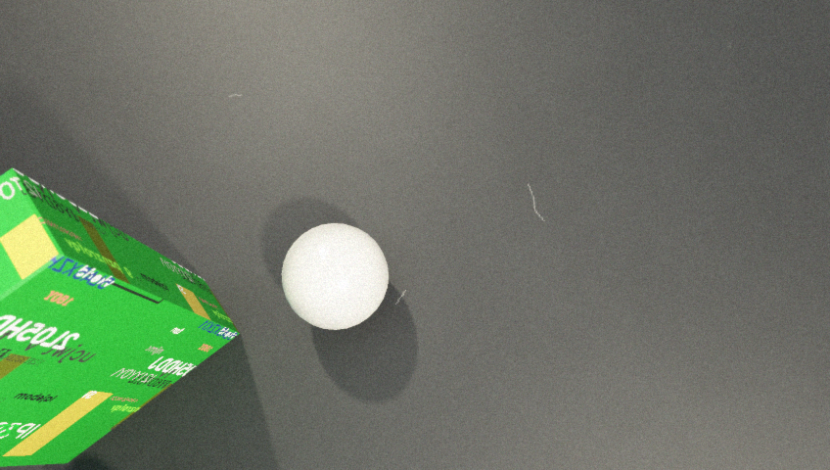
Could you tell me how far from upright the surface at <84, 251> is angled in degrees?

0

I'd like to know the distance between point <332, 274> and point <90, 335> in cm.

8

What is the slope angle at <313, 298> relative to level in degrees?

38

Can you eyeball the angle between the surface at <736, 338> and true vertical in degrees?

90

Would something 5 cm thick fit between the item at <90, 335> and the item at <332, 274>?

No.

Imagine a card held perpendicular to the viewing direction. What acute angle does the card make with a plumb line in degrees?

72

